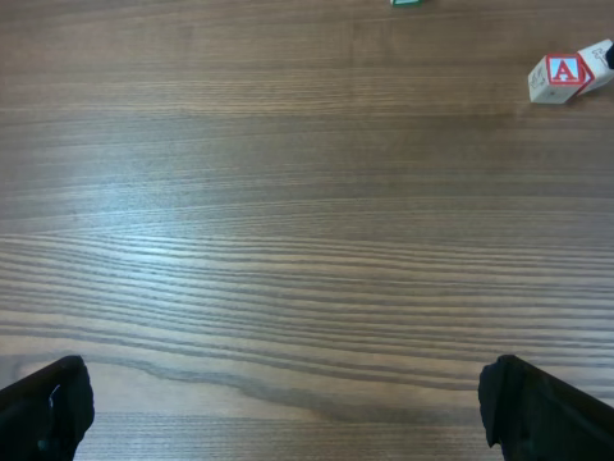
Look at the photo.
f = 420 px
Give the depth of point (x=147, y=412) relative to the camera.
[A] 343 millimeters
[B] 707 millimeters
A
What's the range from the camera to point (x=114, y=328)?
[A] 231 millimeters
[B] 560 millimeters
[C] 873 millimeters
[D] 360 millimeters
D
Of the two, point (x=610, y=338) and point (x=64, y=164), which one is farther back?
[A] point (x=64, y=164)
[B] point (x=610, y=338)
A
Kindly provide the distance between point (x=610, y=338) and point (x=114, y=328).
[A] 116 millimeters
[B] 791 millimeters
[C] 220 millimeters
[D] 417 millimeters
D
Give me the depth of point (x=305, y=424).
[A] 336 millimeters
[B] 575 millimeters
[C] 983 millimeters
A
